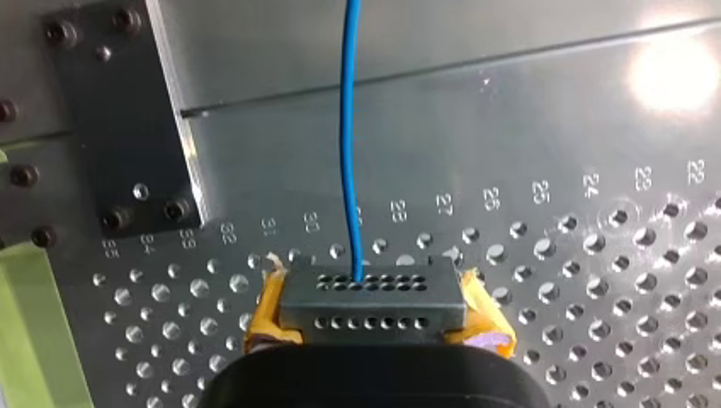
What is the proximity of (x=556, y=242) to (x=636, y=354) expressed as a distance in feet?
0.21

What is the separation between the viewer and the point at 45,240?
0.811ft

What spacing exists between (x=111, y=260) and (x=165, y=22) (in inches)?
4.49

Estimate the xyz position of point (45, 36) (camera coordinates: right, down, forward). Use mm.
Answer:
(-135, -77, 218)

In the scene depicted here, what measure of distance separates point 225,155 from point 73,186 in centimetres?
7.6

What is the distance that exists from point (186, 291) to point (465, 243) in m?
0.13

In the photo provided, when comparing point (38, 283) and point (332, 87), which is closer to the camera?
point (332, 87)

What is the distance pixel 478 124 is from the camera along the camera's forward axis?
21.1 centimetres

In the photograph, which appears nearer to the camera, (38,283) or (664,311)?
(664,311)

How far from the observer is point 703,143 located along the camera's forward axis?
0.20m

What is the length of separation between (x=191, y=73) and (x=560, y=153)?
158 mm

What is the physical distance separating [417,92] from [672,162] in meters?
0.11

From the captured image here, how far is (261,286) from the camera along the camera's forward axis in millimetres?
242

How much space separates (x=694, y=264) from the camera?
0.21 meters

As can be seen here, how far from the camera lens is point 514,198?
0.22 metres

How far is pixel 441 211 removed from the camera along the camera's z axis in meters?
0.22

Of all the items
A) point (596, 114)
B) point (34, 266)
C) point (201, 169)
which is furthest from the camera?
point (34, 266)

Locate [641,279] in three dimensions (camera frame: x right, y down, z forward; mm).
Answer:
(119, 26, 219)

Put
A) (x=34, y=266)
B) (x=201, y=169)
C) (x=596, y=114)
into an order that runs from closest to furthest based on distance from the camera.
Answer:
1. (x=596, y=114)
2. (x=201, y=169)
3. (x=34, y=266)

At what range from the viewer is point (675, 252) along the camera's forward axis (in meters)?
0.21

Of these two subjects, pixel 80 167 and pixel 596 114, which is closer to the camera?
pixel 596 114

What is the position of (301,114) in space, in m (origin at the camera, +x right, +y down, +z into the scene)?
(-0.026, -0.044, 0.218)

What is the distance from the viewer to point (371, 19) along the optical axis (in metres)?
0.20
